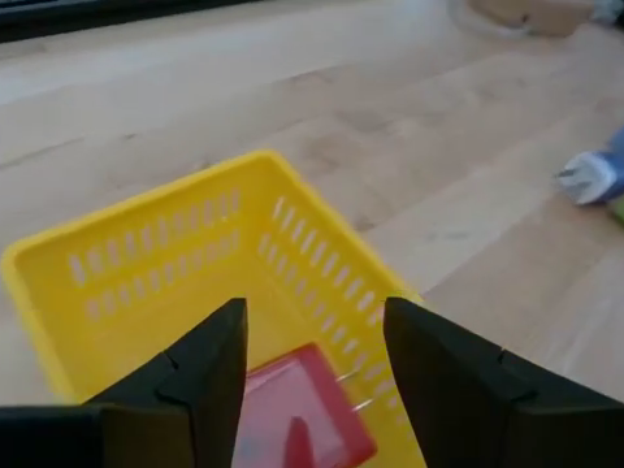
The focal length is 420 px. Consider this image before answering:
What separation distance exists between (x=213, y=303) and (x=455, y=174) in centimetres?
19.3

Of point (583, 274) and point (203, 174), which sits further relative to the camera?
point (583, 274)

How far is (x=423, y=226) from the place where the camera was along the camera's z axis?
260 mm

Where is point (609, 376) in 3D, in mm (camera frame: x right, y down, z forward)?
(151, 73, 226)

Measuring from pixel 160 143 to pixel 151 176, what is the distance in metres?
0.03

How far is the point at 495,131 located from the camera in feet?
1.13

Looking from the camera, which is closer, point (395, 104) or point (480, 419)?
point (480, 419)

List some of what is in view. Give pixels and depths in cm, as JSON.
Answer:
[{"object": "red block", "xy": [298, 415], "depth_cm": 14.4}]

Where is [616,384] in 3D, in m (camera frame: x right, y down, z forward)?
(0.153, 0.076, 0.224)

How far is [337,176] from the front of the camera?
0.27 metres

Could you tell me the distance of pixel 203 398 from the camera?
6.4cm

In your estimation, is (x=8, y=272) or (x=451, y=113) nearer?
(x=8, y=272)

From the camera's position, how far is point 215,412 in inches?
2.82

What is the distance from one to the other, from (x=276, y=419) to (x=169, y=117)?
20.3cm

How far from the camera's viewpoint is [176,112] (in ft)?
0.89

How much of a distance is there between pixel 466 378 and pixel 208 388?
0.04 m

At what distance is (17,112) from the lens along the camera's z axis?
23.8 cm

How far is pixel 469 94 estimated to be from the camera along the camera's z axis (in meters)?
0.37
